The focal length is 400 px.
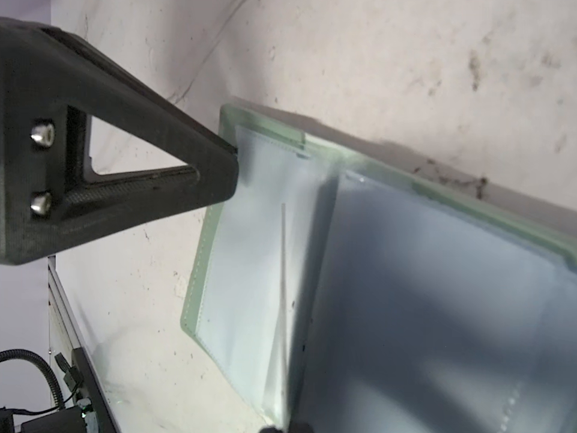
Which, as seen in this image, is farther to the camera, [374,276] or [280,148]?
[280,148]

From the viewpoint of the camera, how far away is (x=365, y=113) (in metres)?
0.113

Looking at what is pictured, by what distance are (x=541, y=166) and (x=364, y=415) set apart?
0.077m

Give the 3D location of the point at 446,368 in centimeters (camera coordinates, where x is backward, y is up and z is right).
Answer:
(-9.7, -3.4, 3.8)

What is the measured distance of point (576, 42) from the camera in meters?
0.075

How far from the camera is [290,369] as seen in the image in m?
0.140

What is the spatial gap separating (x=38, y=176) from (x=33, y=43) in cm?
3.6

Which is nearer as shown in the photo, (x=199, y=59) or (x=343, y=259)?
(x=343, y=259)

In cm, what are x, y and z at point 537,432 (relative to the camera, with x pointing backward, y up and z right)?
(-8.4, -4.1, 5.1)

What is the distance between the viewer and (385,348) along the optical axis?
110mm

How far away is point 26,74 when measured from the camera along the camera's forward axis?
0.363ft

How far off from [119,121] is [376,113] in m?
0.078

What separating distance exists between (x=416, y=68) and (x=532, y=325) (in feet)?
0.197

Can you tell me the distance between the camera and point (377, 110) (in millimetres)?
110

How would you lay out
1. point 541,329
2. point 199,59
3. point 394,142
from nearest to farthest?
point 541,329 < point 394,142 < point 199,59

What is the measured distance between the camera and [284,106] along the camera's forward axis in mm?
142

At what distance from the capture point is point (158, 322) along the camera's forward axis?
0.255 meters

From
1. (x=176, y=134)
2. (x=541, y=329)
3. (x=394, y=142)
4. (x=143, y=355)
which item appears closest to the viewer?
(x=541, y=329)

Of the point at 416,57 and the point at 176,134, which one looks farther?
the point at 176,134

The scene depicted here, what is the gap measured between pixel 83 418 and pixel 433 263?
397 mm

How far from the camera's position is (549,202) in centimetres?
8.1

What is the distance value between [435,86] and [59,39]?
4.28 inches

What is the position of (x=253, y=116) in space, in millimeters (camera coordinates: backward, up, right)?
(-150, 34, -13)
